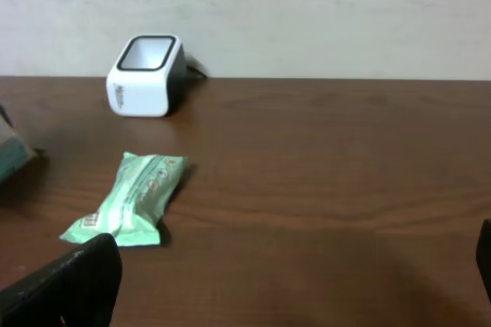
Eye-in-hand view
Prompt: How far should I advance the hand so its fingertips are level with the pale green pouch? Give it in m. Format: JSON
Response: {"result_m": 0.158}

Prompt: If the gripper were to line up with the pale green pouch, would it shift left or right? Format: JSON
Response: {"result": "left"}

